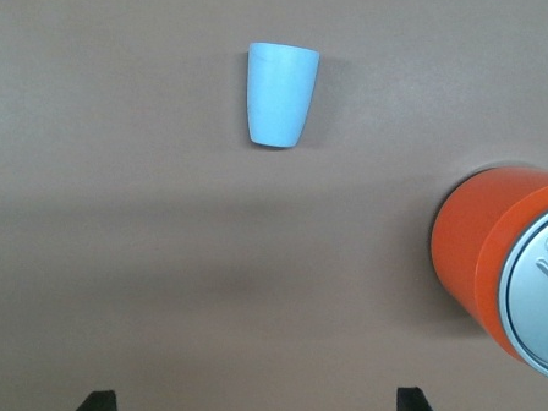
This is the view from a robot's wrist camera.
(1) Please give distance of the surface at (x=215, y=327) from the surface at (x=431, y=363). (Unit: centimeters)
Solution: 28.7 centimeters.
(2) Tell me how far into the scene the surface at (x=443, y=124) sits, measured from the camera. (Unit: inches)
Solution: 22.0 inches.
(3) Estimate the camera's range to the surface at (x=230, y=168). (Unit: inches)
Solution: 23.3 inches.
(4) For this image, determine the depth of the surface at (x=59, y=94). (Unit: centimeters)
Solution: 59.7 centimeters.
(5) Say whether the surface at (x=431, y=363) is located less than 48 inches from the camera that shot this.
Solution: Yes.
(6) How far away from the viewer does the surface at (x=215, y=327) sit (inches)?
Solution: 24.6 inches.
